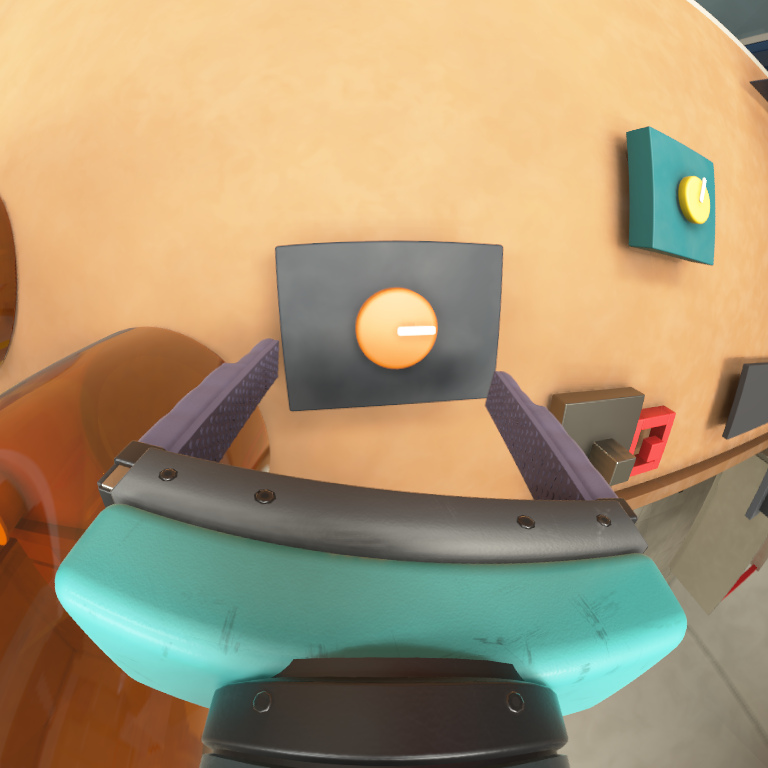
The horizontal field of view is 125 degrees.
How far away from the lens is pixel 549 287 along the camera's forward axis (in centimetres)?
34.0

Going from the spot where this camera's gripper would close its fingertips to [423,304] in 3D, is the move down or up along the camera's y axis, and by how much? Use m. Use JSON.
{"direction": "up", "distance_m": 0.046}

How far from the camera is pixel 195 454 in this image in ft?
0.34

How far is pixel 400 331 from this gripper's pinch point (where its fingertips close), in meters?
0.04

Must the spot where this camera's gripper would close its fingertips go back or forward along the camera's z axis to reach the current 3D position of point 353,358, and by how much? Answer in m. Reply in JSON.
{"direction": "forward", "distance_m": 0.039}

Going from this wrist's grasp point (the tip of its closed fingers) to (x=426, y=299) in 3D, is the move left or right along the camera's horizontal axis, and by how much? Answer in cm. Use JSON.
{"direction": "right", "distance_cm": 2.8}

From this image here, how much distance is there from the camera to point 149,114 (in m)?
0.22

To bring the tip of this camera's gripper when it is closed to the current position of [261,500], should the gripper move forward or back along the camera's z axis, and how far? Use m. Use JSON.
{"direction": "back", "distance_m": 0.140}

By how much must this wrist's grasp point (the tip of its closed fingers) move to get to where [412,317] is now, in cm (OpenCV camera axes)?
(1.8, -3.8, 2.3)

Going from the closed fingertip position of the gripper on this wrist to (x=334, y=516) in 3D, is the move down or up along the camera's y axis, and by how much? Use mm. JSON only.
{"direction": "down", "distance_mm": 33}

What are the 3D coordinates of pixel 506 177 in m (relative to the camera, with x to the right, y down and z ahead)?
(0.121, -0.204, 0.293)

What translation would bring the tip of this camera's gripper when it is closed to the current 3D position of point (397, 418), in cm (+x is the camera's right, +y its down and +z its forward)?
(1.3, 4.3, 16.3)

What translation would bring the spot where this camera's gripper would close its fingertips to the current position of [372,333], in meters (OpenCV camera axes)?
(-0.009, -0.027, 0.023)

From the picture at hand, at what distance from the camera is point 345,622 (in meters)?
0.04

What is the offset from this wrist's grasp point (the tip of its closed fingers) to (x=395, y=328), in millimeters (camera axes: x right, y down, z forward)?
(7, -31, 24)

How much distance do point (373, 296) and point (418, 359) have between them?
0.05m

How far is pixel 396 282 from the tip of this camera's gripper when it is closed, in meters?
0.07

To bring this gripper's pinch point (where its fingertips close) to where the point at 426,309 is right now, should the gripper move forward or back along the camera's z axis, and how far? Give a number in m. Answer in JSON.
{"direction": "forward", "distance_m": 0.022}

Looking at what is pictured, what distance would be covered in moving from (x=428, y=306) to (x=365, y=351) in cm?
5.2

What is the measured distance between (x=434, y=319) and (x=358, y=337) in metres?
0.05
